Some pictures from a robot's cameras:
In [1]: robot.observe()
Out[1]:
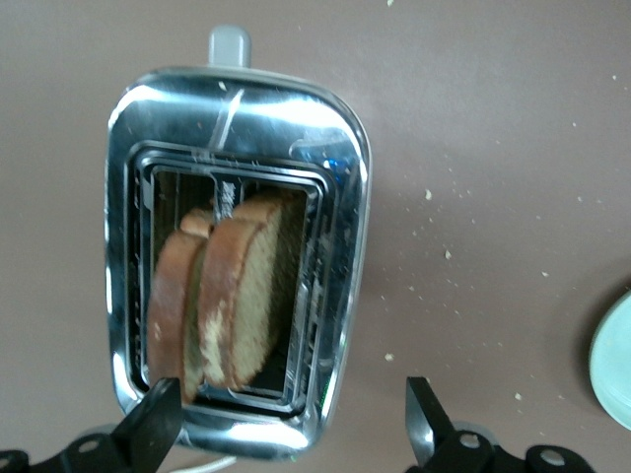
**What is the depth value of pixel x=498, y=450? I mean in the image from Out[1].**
Around 0.105 metres

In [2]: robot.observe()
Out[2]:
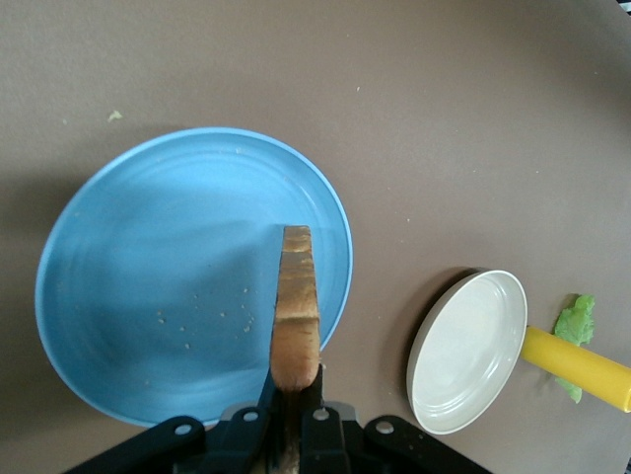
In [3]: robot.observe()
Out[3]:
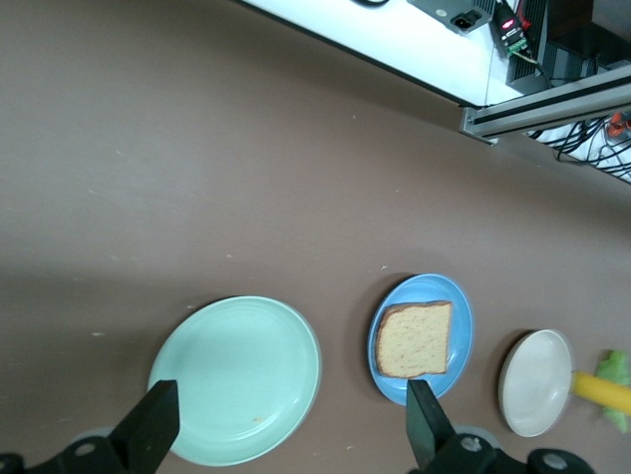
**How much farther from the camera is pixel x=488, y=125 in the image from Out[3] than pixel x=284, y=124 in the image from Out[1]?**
0.399 metres

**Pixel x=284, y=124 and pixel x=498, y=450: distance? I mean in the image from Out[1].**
Around 0.163 metres

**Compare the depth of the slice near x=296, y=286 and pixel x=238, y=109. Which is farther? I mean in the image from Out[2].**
Pixel x=238, y=109

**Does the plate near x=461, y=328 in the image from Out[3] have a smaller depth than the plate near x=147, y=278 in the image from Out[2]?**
No

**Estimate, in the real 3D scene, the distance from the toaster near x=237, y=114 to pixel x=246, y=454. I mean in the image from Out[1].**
Around 0.221 metres

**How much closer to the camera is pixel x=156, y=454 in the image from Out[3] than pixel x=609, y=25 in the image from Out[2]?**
0.342 metres

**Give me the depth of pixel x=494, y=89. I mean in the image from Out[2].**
Around 0.384 metres

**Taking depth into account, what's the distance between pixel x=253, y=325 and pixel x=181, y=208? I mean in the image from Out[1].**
Around 0.084 metres

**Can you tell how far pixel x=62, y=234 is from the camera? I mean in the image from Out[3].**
Around 0.384 metres

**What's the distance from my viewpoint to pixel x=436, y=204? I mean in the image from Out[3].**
Around 0.608 metres

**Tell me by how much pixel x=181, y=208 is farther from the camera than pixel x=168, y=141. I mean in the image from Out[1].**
Around 0.030 metres

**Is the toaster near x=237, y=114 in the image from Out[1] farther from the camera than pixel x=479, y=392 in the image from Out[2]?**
No

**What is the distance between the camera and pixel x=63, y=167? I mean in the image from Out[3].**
Around 0.383 metres

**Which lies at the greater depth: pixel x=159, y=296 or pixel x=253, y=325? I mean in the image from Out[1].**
Pixel x=253, y=325

